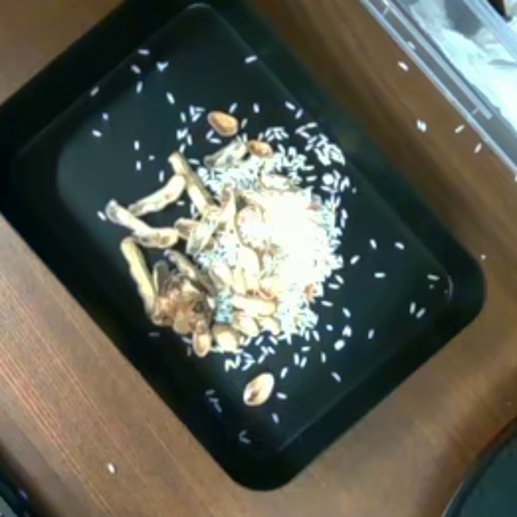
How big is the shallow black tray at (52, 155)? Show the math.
Physical size ≈ 27.6 cm
Edges: (73, 46), (377, 398)
Size in pixels = √((377 − 73)² + (398 − 46)²) = 465 px
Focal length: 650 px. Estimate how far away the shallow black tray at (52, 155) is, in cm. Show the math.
Depth = focal length × physical size / size in pixels = 650 × 27.6 / 465 = 38.6 cm
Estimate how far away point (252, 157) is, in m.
0.41
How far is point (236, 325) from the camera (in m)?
0.40
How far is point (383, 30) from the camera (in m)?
0.41
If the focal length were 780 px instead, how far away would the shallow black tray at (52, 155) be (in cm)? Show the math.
Depth = focal length × physical size / size in pixels = 780 × 27.6 / 465 = 46.3 cm
